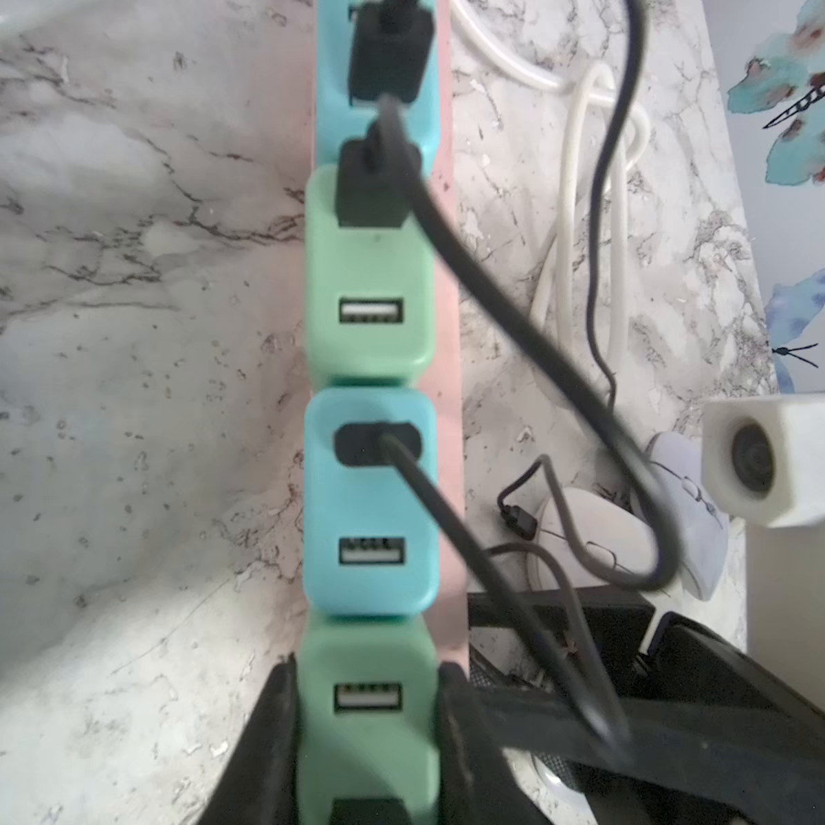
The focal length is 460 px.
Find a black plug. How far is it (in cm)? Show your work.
Location: (377, 58)
Opposite edges: (352, 46), (428, 55)
Apparent span = sqrt((428 - 352)^2 + (55 - 46)^2) = 77 px
Physical span ≈ 1.4 cm
Distance from the camera = focal length * physical span / apparent span = 460 * 1.4 / 77 = 8.4 cm
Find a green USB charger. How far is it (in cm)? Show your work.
Location: (368, 754)
Opposite edges: (300, 717), (434, 717)
Apparent span = 434 - 300 = 134 px
Physical span ≈ 2.1 cm
Distance from the camera = focal length * physical span / apparent span = 460 * 2.1 / 134 = 7.2 cm
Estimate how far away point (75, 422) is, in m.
0.12
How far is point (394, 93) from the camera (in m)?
0.09
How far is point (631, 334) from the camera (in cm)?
27.9
